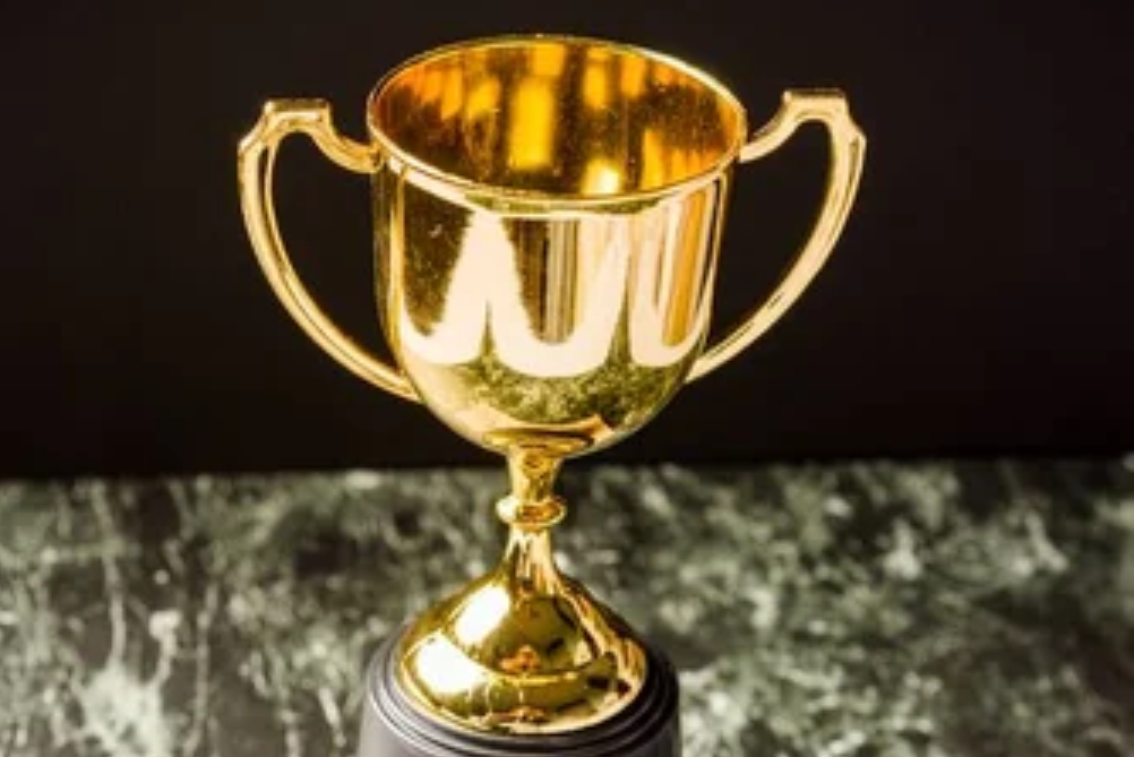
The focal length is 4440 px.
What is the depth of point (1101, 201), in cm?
89.9
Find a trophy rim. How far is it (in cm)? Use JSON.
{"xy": [534, 191], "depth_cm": 69.6}
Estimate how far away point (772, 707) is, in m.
0.836
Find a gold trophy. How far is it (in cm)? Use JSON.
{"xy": [517, 656], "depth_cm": 70.4}
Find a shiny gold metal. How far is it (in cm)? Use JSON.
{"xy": [544, 307], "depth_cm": 66.4}
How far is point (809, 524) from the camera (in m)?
0.898
